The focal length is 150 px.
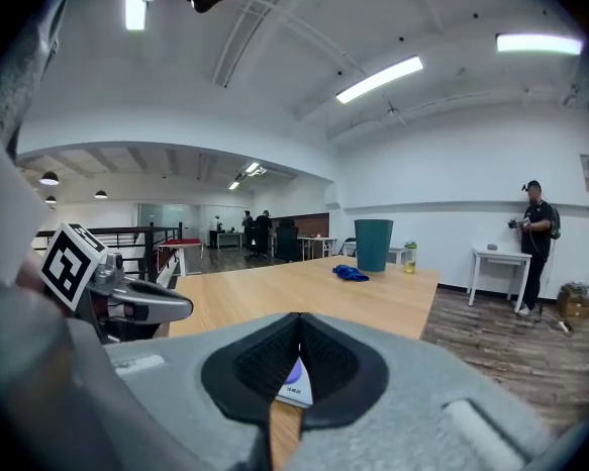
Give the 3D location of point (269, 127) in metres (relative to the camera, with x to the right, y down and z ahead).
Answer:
(-0.463, -1.914, 2.371)

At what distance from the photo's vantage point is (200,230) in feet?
16.310

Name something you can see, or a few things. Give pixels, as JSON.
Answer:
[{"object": "wet wipe pack", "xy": [295, 380]}]

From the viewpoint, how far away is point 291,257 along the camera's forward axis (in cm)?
317.7

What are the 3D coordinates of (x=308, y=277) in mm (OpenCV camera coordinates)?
(66, 198, 700)

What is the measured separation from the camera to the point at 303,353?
0.091 meters

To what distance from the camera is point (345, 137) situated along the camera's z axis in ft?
10.088

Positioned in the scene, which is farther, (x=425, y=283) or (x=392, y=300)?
(x=425, y=283)

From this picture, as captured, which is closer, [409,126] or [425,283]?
[425,283]

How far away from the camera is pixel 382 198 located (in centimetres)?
270.7

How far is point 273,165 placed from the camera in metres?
2.621

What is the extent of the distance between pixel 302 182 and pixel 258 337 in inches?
193.42

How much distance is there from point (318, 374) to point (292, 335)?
0.030 meters

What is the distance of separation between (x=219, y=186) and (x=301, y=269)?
564.1cm

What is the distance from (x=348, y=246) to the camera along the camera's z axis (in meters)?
2.588

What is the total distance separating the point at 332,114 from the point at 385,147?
125.7 centimetres

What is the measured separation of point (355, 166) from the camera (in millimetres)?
3139

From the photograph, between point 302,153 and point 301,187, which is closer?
point 302,153
